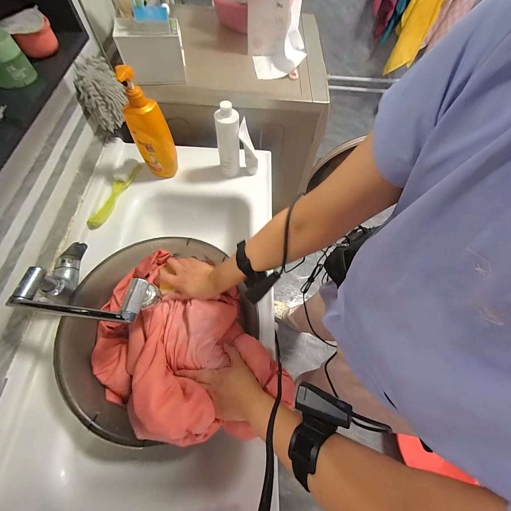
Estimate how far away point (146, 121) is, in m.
0.525
